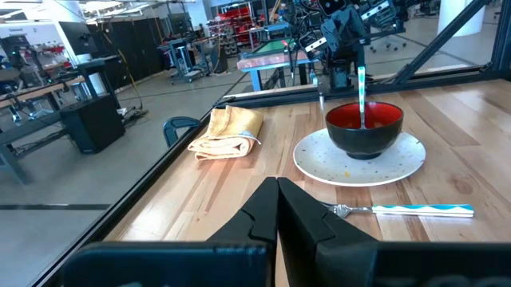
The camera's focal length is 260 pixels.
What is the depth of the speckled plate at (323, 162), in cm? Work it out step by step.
Physical size ~ 19.4 cm
Edges: (294, 156), (423, 161)
Size in pixels = sqrt((423 - 294)**2 + (161 - 156)**2) = 129 px
Depth = focal length * physical size / size in pixels = 260 * 19.4 / 129 = 39.1 cm
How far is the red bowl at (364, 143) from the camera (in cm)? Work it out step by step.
Physical size ~ 10.1 cm
Edges: (328, 130), (400, 130)
Size in pixels = 400 - 328 = 72 px
Depth = focal length * physical size / size in pixels = 260 * 10.1 / 72 = 36.5 cm
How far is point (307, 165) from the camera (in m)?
0.43
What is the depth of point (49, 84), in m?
3.05
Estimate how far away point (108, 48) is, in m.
4.36
